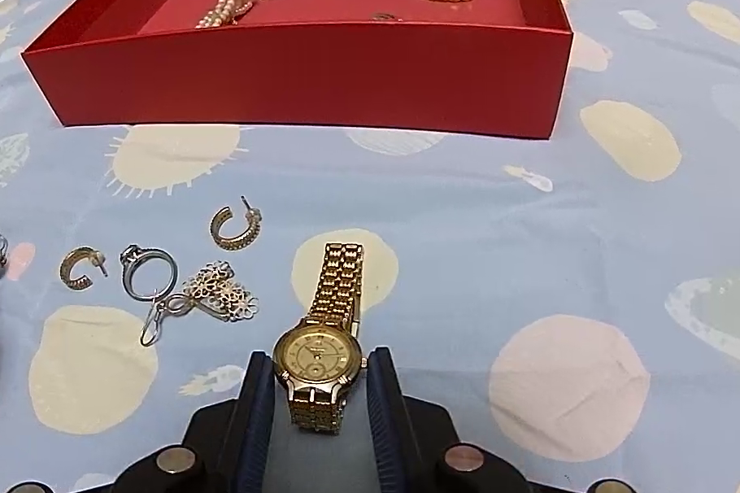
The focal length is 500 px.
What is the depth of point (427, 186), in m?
0.175
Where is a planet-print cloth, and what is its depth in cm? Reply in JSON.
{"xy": [707, 295], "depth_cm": 12.9}
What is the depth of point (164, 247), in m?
0.177
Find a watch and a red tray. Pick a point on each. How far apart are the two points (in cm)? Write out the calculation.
Watch: pixel (319, 354), depth ≈ 12.4 cm
Red tray: pixel (124, 57), depth ≈ 19.2 cm
Offset in the image plane ≈ 13.3 cm
Depth offset = 19.2 − 12.4 = 6.8 cm
Straight-line distance = √(offset in the image plane² + depth offset²) = √(13.3² + 6.8²) = 14.9 cm
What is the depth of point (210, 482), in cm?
7.7
